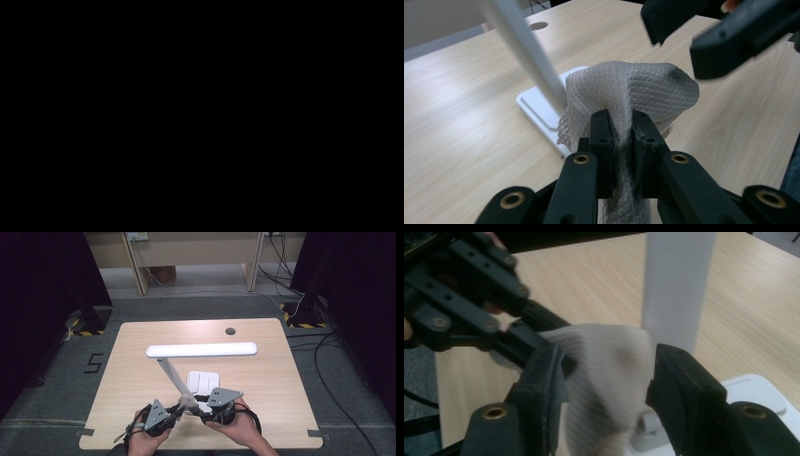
The cloth at [603, 386] — depth?
[A] 11.8 centimetres
[B] 35.1 centimetres
[C] 6.8 centimetres
[D] 20.3 centimetres
=> [A]
Can you tell me whether the spot at [712, 356] or the spot at [454, 426] is closer to the camera?
[A] the spot at [712, 356]
[B] the spot at [454, 426]
=> [B]
please estimate depth for the spot at [693, 312]
[A] 7.8 centimetres
[B] 16.7 centimetres
=> [B]
distance camera the spot at [620, 314]
[A] 140.0 centimetres
[B] 277.1 centimetres
[C] 35.7 centimetres
[D] 70.7 centimetres
=> [C]
how far away is the spot at [480, 381] from the camera in this shot
[A] 9.5 centimetres
[B] 15.8 centimetres
[C] 26.4 centimetres
=> [C]
Which one is less deep in the scene, the spot at [686, 251] or the spot at [480, 353]?
[A] the spot at [686, 251]
[B] the spot at [480, 353]
=> [A]
